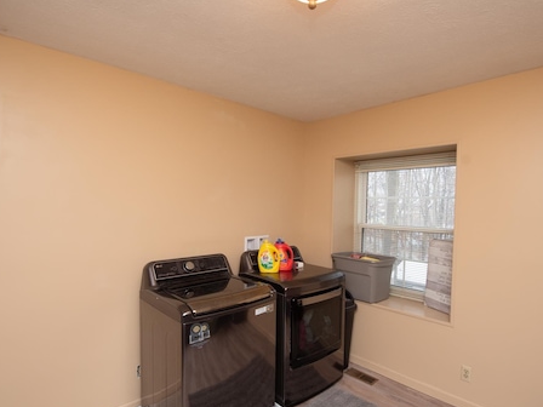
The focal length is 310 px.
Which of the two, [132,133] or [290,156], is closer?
[132,133]

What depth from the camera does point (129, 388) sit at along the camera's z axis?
2.13 meters

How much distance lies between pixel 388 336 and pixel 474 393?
0.68m

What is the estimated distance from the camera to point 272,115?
2.99 m

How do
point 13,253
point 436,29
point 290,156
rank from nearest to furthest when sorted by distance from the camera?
point 436,29 → point 13,253 → point 290,156

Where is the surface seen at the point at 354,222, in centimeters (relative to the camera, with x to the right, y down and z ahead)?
(89, 20, 321)

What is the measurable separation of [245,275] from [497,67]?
7.40 feet

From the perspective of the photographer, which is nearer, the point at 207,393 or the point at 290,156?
the point at 207,393

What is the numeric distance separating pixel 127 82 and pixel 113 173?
614 mm

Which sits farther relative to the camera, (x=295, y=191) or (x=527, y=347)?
(x=295, y=191)

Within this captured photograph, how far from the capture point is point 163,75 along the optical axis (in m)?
2.21

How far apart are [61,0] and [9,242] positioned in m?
1.25

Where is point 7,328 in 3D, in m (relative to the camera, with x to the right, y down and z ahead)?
(-1.42, 0.68, 1.76)

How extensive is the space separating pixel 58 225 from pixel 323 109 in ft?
7.17

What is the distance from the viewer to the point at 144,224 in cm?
221

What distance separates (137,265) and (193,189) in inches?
26.7

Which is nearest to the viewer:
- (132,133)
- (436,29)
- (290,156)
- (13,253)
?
(436,29)

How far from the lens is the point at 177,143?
2.37m

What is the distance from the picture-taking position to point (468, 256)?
6.86ft

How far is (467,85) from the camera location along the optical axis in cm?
213

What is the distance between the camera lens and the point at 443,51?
1.70 meters

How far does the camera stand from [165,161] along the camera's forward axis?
7.58 ft

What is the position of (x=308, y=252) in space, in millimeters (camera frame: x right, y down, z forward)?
(399, 517, 3191)
